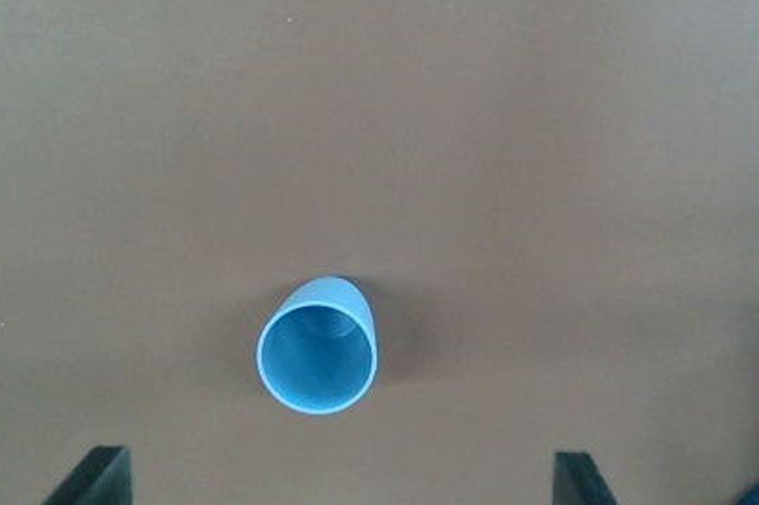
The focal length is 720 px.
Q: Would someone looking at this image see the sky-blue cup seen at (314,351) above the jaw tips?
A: yep
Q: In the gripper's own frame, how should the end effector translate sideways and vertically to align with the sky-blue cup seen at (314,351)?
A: left 1.9 in, down 3.7 in
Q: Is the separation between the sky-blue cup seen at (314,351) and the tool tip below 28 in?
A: yep
